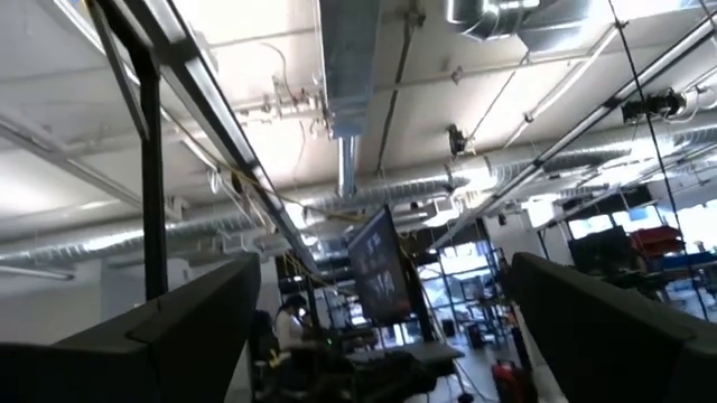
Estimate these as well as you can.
What depth does the camera see pixel (x=697, y=176) at?
A) 8.63 meters
B) 5.53 meters
C) 3.54 meters
D) 2.27 meters
C) 3.54 meters
Looking at this photo, what's the depth of pixel (x=431, y=55)?
A) 4.06 meters
B) 8.79 meters
C) 1.87 meters
D) 0.86 meters
C) 1.87 meters
Need the closer of pixel (x=37, y=106) and pixel (x=636, y=161) to the camera.
A) pixel (x=636, y=161)
B) pixel (x=37, y=106)
B) pixel (x=37, y=106)
Estimate depth: pixel (x=58, y=77).
A) 1.60 meters
B) 2.76 meters
C) 0.93 meters
A) 1.60 meters
Say the depth of pixel (x=196, y=166).
A) 2.18 meters
B) 3.49 meters
A) 2.18 meters
